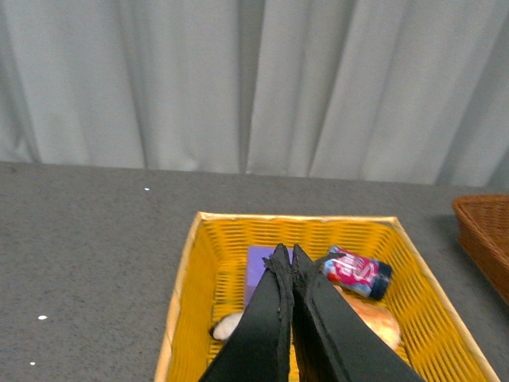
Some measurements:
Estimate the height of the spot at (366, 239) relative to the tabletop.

Relative to the tabletop, the height of the spot at (366, 239) is 39 mm.

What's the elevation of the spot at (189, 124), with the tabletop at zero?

The spot at (189, 124) is 99 mm above the tabletop.

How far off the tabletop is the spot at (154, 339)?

Measured up from the tabletop, the spot at (154, 339) is at 0 mm.

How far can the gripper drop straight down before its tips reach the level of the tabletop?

To bring its tips level with the tabletop, the hand must descend 269 mm.

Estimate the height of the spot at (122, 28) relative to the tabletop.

Relative to the tabletop, the height of the spot at (122, 28) is 247 mm.

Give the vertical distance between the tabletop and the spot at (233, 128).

The spot at (233, 128) is 98 mm above the tabletop.

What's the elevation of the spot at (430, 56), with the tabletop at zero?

Measured up from the tabletop, the spot at (430, 56) is at 240 mm.

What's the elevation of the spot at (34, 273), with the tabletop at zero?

Measured up from the tabletop, the spot at (34, 273) is at 0 mm.

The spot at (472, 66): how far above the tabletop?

The spot at (472, 66) is 229 mm above the tabletop.

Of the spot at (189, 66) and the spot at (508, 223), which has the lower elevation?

The one that's lower is the spot at (508, 223).

